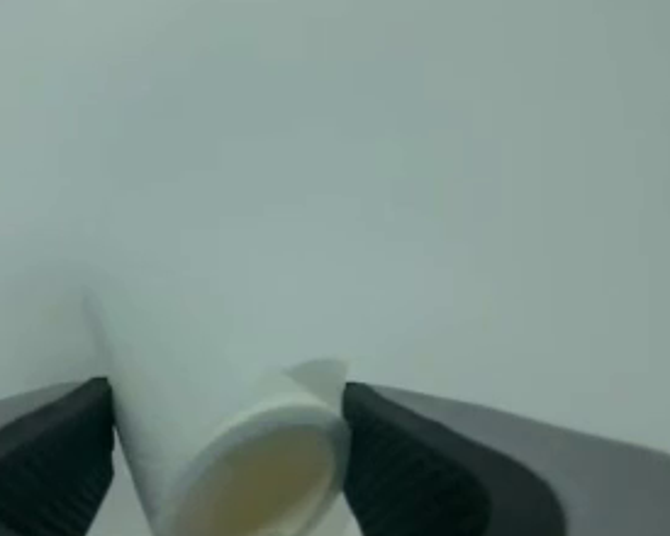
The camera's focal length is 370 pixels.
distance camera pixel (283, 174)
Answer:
23.0 centimetres
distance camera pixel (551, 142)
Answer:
21.7 centimetres
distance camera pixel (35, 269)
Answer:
23.3 centimetres
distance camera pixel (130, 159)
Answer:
25.0 centimetres
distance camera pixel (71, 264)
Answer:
23.0 centimetres
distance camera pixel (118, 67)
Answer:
28.6 centimetres
